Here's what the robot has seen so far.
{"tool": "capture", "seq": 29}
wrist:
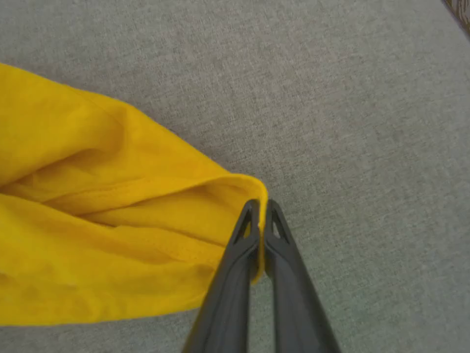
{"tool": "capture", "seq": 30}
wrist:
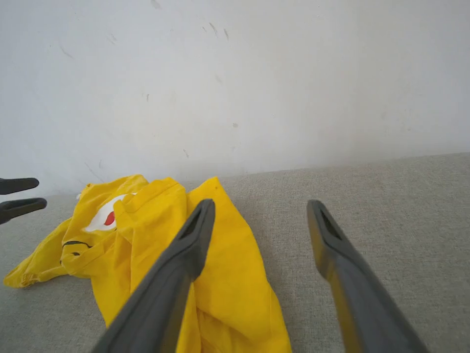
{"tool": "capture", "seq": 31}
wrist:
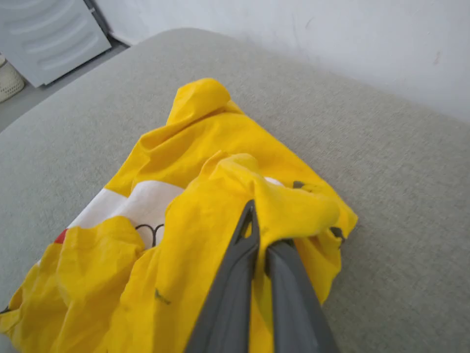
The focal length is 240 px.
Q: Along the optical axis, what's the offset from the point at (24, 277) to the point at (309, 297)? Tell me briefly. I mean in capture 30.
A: I'd say -84 millimeters.
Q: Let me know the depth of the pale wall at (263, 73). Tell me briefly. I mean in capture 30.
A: Depth: 401 millimeters.
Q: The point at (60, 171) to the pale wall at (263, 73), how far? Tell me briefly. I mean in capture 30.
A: Around 575 millimeters, point to point.
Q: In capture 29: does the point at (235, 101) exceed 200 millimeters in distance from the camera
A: no
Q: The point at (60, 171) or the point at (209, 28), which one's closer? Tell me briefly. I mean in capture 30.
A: The point at (209, 28).
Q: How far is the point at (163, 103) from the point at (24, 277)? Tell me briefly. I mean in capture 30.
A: That's roughly 330 millimeters.
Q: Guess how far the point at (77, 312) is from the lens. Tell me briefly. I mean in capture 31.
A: It's 159 millimeters away.
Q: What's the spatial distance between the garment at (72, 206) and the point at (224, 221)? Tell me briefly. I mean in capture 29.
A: It comes to 82 millimeters.
